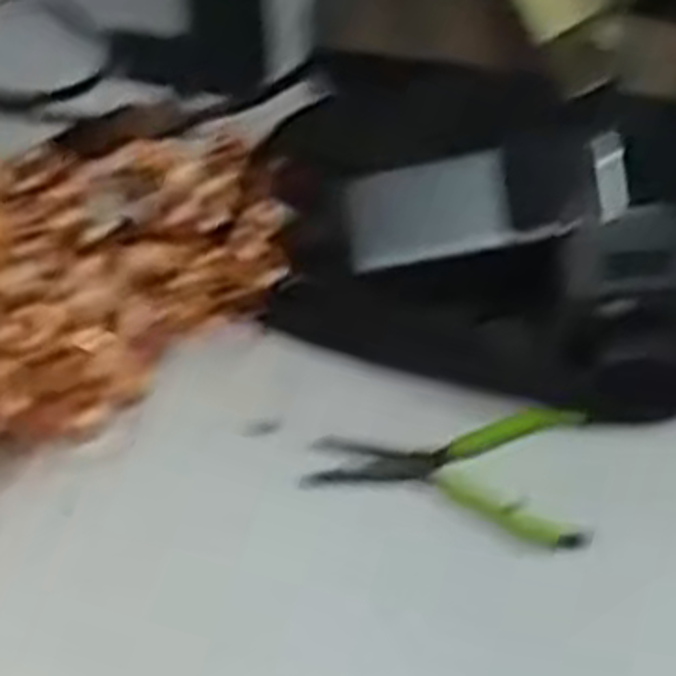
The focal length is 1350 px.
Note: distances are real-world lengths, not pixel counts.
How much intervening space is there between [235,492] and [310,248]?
5.87 inches

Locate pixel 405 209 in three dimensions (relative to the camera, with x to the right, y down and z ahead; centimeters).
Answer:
(3.1, -5.9, 62.4)

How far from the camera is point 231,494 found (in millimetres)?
574

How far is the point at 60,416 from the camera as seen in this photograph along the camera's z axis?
23.28 inches

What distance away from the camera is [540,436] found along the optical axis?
0.578 m

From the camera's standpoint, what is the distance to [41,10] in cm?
90.7

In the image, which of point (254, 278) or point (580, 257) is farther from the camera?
point (254, 278)

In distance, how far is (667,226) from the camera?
578 millimetres

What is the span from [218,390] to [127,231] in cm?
11.2

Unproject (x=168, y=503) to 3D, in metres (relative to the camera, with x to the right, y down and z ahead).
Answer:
(-0.071, 0.070, 0.577)

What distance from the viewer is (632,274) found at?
0.543 m

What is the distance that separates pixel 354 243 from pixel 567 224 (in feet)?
0.354

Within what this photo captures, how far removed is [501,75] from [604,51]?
58 mm

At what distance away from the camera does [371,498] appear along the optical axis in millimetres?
568

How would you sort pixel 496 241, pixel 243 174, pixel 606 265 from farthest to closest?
pixel 243 174, pixel 496 241, pixel 606 265

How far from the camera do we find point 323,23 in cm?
80.7

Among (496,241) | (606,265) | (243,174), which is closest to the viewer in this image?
(606,265)

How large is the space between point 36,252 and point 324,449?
161 mm

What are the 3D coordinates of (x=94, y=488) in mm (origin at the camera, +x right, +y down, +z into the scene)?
(-102, 64, 580)

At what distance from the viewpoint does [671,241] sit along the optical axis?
572 millimetres

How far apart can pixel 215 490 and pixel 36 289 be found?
11.4 cm

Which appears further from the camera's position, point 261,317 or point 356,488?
point 261,317

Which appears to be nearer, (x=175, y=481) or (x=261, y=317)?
(x=175, y=481)
